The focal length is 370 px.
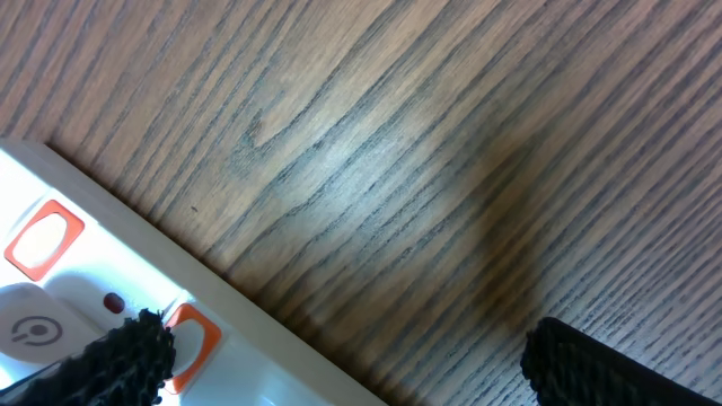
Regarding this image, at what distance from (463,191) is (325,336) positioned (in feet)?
0.211

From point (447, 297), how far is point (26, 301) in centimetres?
11.2

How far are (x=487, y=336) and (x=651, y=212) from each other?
57 millimetres

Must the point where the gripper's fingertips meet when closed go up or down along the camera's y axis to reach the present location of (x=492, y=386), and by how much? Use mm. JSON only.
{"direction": "down", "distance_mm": 22}

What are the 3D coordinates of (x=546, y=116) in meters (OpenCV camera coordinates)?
(0.053, -0.024, 0.103)

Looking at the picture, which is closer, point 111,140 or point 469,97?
point 469,97

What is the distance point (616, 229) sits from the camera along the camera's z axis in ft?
0.333

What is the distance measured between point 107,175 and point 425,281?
0.118 meters

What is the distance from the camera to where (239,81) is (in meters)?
0.119

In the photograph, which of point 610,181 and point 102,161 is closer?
point 610,181

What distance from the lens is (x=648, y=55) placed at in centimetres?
9.7

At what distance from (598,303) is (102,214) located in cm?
15.3

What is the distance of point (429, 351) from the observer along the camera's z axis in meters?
0.114

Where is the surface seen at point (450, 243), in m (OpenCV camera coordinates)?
(0.028, 0.013, 0.110)

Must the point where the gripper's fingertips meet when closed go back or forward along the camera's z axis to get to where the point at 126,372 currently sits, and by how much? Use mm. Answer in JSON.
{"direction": "back", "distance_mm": 20}

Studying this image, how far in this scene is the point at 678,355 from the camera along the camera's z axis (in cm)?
10.1

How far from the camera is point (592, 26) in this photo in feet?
0.324

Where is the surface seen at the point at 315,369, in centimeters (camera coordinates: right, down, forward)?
(-1.3, 5.1, 11.0)

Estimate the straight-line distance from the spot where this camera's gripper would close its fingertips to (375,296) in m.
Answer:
0.022

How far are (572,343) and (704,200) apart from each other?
0.191 feet

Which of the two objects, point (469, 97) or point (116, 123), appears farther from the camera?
point (116, 123)

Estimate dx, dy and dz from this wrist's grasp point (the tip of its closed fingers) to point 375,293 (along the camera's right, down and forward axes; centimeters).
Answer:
(0.6, -0.6, 2.1)

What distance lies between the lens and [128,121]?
0.128 meters

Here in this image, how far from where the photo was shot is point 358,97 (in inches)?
4.42

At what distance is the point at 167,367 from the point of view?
3.61 inches
